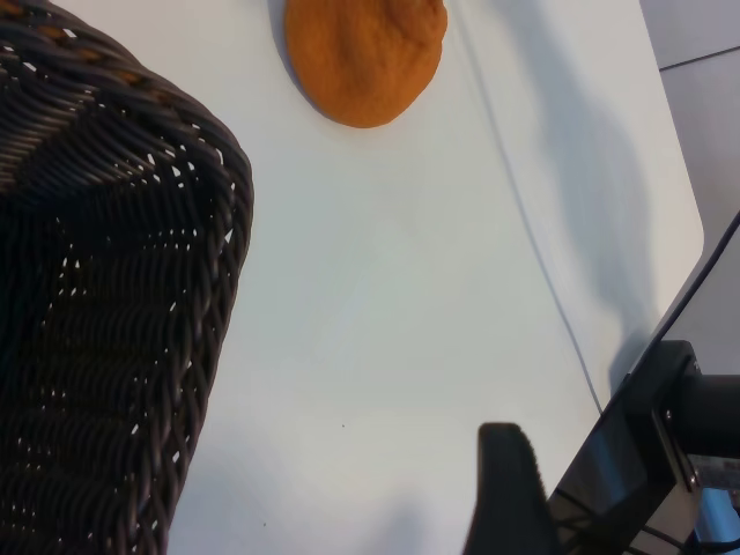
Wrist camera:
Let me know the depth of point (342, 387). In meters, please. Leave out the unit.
0.35

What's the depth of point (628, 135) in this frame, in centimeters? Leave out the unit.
64

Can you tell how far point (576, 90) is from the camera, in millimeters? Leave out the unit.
560

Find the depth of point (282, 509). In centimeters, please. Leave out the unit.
31

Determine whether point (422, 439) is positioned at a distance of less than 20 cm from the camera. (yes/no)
no

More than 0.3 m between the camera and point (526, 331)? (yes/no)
yes

